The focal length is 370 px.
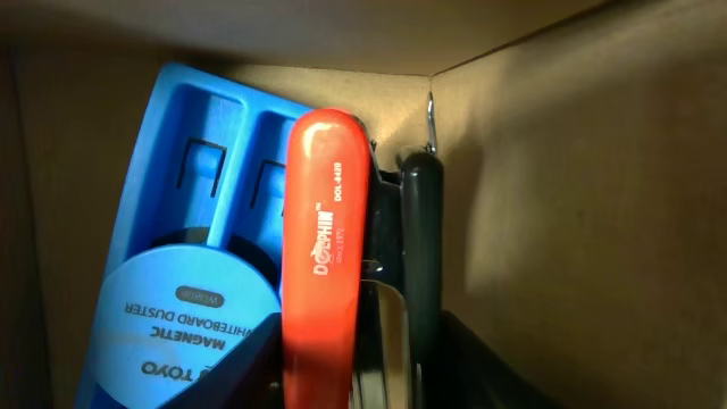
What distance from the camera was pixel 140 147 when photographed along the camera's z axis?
10.1 centimetres

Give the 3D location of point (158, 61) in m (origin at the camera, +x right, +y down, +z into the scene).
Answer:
(-0.063, -0.044, 0.115)

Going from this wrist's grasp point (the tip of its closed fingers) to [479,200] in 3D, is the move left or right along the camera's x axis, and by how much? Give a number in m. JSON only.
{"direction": "right", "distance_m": 0.033}

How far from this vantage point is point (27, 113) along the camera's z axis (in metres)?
0.111

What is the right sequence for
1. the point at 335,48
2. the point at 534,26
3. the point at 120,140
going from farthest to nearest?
the point at 120,140 → the point at 335,48 → the point at 534,26

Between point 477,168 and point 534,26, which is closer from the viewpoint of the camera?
point 534,26

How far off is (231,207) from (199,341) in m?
0.040

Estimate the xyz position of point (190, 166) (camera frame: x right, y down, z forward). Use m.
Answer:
(-0.051, -0.011, 0.110)

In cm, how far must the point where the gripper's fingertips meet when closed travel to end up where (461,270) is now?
4.0

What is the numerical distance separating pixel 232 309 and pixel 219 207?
3.0 cm

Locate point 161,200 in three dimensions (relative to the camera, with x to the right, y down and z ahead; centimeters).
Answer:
(-5.7, -0.1, 10.6)

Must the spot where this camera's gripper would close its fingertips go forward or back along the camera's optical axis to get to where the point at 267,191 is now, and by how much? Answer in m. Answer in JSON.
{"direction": "forward", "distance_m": 0.022}

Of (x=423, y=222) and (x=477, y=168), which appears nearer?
(x=423, y=222)

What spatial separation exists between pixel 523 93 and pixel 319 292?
0.061 m

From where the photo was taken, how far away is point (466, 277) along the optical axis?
4.43 inches

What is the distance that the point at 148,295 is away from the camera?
0.334 feet

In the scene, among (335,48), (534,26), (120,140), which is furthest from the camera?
(120,140)

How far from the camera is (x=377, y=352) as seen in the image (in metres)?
0.083

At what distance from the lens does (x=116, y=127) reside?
0.381 ft

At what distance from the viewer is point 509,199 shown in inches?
3.46

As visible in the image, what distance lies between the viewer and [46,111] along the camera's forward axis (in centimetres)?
11.2

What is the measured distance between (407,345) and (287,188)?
44 mm

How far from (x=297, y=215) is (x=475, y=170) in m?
0.056

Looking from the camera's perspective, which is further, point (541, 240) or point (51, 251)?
point (51, 251)

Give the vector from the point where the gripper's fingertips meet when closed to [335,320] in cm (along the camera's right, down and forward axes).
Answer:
(-0.5, -1.0, -1.8)

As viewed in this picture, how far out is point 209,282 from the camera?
0.104 meters
